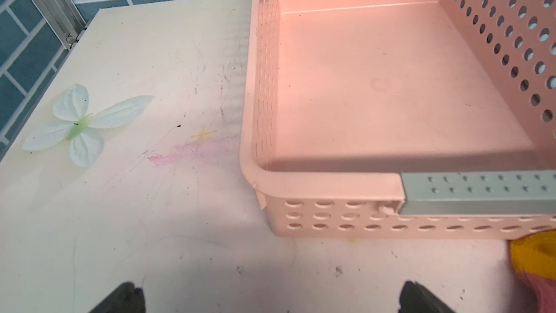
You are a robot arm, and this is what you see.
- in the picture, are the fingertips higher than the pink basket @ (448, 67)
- no
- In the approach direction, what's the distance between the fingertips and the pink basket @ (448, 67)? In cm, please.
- about 19.2 cm
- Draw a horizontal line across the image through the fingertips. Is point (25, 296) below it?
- yes
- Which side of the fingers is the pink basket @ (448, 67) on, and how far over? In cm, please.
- 16.6 cm to the right
